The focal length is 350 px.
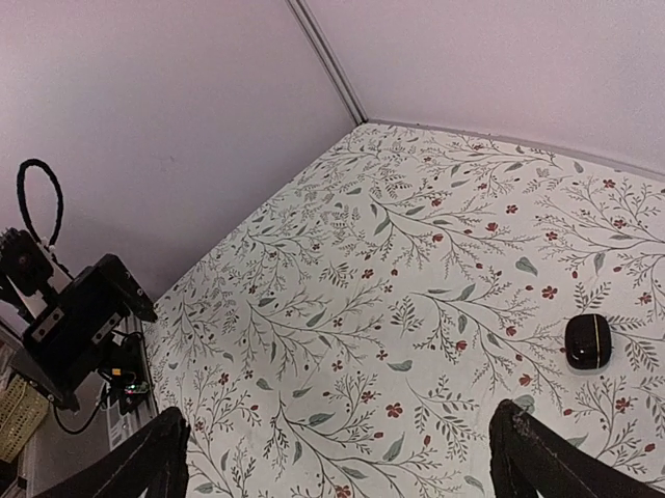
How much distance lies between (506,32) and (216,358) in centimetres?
64.0

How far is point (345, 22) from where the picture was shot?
649mm

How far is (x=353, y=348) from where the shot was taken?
0.40 m

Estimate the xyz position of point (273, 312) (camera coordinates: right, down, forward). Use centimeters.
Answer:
(-8.8, 9.6, 50.8)

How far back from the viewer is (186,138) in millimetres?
700

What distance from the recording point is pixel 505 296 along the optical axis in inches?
13.67

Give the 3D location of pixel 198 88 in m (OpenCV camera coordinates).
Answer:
(-0.290, -0.341, 0.674)

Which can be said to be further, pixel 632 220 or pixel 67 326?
pixel 632 220

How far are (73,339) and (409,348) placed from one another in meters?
0.33

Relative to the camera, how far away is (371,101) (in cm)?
81.0

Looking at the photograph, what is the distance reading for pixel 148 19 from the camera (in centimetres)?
55.6

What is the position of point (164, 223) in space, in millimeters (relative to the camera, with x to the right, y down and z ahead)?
(-381, -53, 737)

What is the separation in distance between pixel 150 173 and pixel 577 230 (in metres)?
0.77

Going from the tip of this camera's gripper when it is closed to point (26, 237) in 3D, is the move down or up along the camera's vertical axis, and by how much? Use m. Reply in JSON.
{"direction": "up", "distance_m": 0.060}

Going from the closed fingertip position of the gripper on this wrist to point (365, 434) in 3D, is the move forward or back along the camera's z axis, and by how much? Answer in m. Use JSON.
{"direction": "forward", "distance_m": 0.222}

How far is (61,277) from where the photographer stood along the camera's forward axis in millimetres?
315

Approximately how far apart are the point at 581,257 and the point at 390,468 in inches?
11.64

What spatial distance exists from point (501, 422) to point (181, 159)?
2.526ft

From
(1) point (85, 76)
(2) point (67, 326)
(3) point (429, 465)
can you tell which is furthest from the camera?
(1) point (85, 76)

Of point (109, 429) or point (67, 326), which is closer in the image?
point (67, 326)

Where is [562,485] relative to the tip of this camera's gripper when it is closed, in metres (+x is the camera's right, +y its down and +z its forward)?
(0.048, -0.001, -0.040)

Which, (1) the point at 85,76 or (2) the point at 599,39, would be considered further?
(1) the point at 85,76

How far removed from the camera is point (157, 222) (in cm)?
72.7

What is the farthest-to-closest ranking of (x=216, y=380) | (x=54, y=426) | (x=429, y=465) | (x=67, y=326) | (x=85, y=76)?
(x=54, y=426), (x=85, y=76), (x=216, y=380), (x=429, y=465), (x=67, y=326)

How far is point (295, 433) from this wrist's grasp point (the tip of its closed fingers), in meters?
0.30

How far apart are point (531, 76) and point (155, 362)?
774 mm

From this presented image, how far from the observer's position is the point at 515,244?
1.260ft
